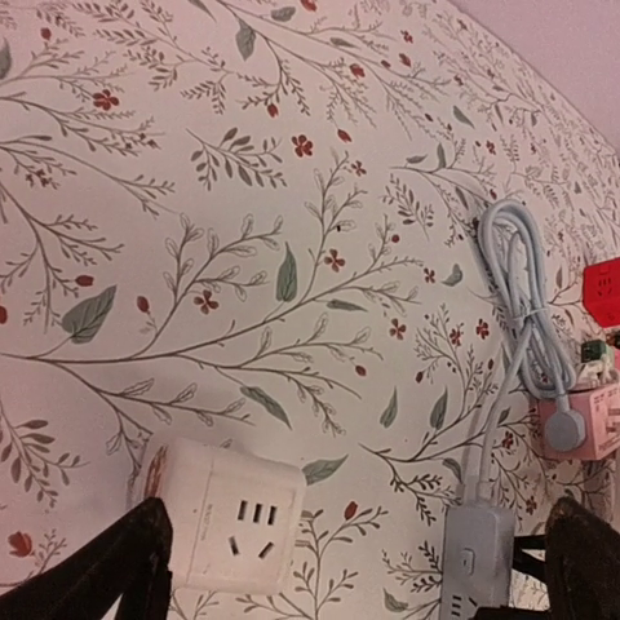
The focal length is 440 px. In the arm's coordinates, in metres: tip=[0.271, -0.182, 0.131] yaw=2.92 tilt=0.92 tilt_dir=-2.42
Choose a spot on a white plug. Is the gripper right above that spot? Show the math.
White plug: at (234, 503)
Spot straight below the gripper: (238, 489)
Offset right in the picture ≈ -0.001 m
Offset up in the picture ≈ -0.005 m
Picture right, in the arm's axes = (cos(yaw), sin(yaw)) = (cos(2.92), sin(2.92)) = (-0.976, 0.220)
Picture up, in the arm's axes = (-sin(yaw), cos(yaw)) = (-0.220, -0.976)
Move = offset right × picture right + offset up × picture up = -0.001 × (-0.976, 0.220) + (-0.005) × (-0.220, -0.976) = (0.002, 0.005) m
Target = tip + move = (0.271, -0.182) + (0.002, 0.005) = (0.273, -0.177) m
Distance to move = √(0.002² + 0.005²) = 0.005 m
Lined up (within 0.02 m)? 0.005 < 0.02, so yes
